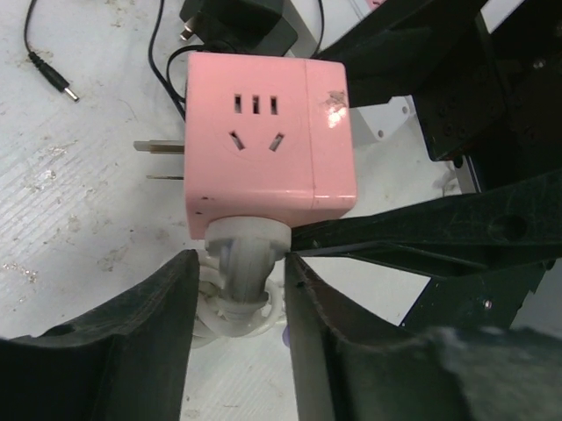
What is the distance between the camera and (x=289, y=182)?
0.127 metres

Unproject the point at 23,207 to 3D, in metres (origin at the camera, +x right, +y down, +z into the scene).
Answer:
(-0.154, -0.002, 0.214)

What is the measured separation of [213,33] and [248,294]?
194 mm

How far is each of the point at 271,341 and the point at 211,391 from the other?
0.190 feet

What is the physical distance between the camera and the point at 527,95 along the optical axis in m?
0.139

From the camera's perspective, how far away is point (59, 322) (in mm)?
221

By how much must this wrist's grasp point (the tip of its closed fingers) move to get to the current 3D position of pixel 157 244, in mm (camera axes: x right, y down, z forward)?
(-68, 4, 105)

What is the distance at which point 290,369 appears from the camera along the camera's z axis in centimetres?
30.2

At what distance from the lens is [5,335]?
0.679ft

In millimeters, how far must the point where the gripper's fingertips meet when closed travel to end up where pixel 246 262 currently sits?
16

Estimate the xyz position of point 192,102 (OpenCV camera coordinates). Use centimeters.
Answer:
(-3.0, -3.7, 12.9)

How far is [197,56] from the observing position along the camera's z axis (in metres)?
0.134

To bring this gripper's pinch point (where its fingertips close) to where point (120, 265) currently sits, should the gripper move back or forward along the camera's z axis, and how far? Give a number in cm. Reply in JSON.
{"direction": "forward", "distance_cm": 9.2}

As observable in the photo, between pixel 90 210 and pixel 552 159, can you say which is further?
pixel 90 210

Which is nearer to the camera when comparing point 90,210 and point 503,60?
point 503,60

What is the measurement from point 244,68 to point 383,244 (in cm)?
8.2

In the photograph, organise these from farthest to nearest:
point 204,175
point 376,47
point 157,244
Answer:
1. point 157,244
2. point 376,47
3. point 204,175

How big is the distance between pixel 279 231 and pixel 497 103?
9.7 cm

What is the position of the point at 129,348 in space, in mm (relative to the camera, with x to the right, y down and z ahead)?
(-27, 25, 66)

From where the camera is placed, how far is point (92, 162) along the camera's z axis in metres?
0.235

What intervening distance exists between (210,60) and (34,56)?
150mm

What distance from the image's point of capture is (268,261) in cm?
13.8

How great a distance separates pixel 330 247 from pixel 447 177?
294 millimetres

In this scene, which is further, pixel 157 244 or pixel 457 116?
pixel 157 244

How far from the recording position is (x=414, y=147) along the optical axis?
378mm

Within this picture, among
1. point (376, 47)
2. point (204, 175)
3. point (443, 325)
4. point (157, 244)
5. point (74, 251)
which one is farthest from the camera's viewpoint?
point (443, 325)

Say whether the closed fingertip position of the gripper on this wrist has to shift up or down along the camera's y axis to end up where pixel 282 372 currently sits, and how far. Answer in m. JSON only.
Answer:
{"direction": "down", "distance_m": 0.109}
